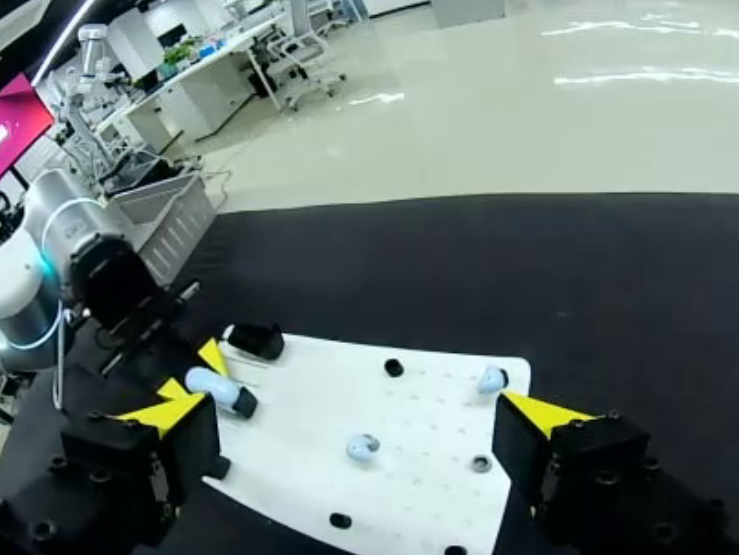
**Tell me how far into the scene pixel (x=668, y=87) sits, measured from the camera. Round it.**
It's roughly 146 cm from the lens.

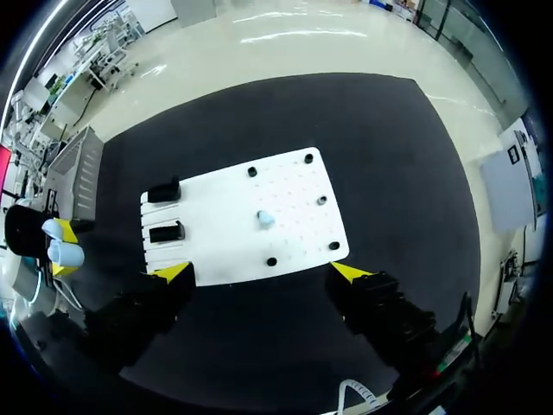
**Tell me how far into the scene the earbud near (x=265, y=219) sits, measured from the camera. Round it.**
It's roughly 22 cm from the lens.

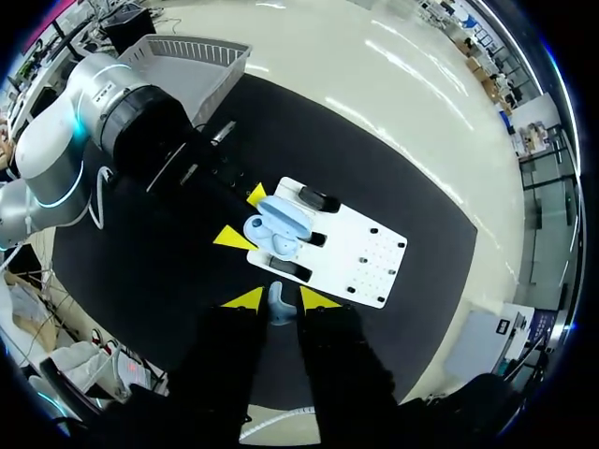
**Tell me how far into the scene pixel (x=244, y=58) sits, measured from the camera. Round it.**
It's roughly 29 cm from the lens.

